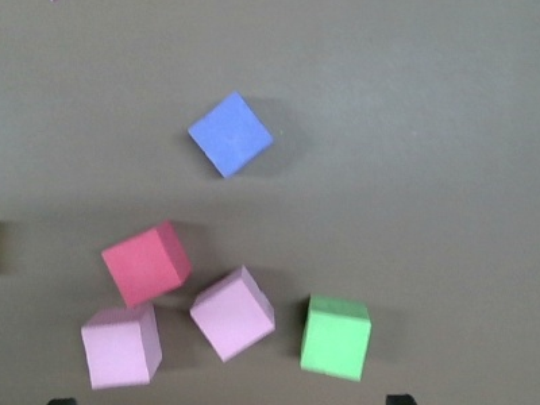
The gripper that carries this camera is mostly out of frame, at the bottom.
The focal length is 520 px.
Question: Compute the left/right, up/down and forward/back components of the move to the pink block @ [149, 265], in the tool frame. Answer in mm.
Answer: 100 mm to the left, 30 mm down, 340 mm forward

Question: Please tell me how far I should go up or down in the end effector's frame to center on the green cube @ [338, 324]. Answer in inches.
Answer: 3.5 in down

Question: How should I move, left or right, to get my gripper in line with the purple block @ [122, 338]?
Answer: Left

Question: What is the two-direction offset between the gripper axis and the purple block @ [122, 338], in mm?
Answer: 128 mm to the left, 102 mm down

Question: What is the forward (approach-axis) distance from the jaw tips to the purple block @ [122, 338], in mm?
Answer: 337 mm

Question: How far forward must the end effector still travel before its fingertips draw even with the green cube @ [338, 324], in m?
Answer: 0.337 m

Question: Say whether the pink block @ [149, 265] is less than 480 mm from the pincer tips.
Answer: Yep

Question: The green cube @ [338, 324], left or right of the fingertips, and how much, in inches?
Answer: 3.2 in to the right

